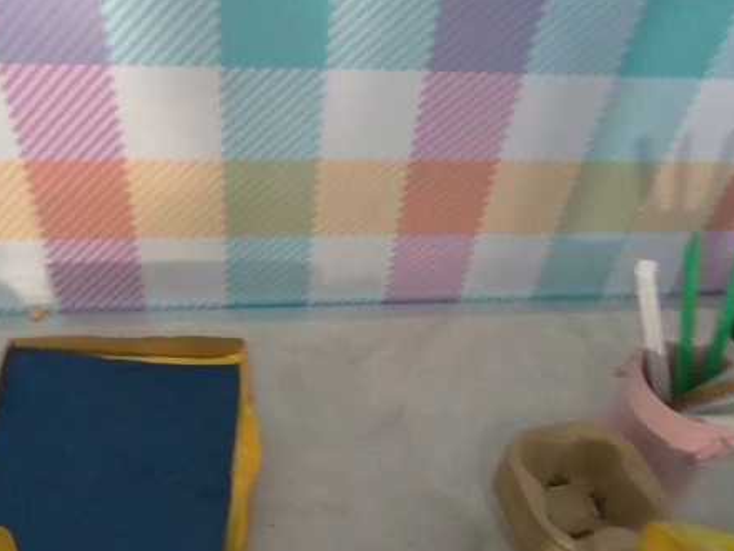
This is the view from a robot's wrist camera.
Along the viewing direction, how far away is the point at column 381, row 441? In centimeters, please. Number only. 58.5
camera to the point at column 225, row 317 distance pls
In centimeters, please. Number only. 69.8
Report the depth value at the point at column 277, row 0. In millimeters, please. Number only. 515
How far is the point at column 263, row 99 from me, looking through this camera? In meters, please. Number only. 0.565
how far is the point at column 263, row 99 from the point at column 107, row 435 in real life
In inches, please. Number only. 12.2
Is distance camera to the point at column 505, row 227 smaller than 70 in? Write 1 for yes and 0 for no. 1
